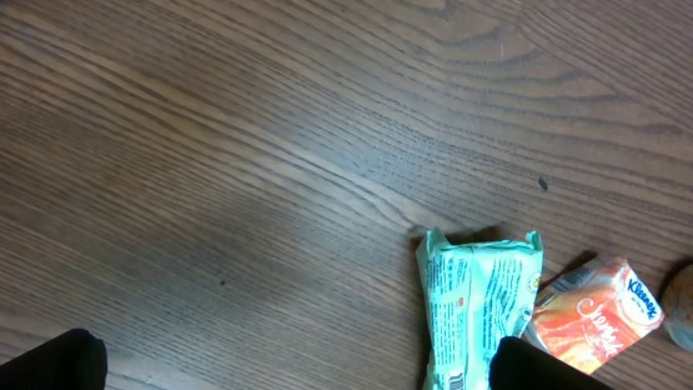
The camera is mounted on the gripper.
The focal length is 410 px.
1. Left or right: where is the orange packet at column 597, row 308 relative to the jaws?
I'm going with right.
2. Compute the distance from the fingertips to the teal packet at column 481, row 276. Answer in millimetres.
Distance is 177 millimeters.
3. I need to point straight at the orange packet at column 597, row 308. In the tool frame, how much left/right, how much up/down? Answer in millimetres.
It's 187 millimeters to the right and 90 millimeters down in the gripper's frame.
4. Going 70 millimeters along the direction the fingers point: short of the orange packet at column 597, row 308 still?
yes
